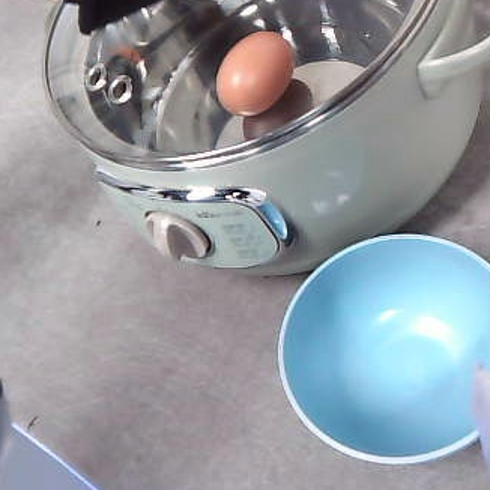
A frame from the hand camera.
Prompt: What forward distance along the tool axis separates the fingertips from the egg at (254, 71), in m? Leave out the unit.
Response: 0.316

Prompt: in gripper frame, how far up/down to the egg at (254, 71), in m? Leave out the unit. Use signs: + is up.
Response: 0.034

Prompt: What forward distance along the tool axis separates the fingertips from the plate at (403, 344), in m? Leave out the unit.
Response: 0.224

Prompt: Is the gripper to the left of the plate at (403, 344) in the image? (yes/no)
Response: yes

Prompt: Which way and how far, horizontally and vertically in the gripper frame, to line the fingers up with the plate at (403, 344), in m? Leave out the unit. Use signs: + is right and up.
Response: [0.088, -0.107]

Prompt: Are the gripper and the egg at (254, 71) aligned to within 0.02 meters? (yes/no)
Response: no

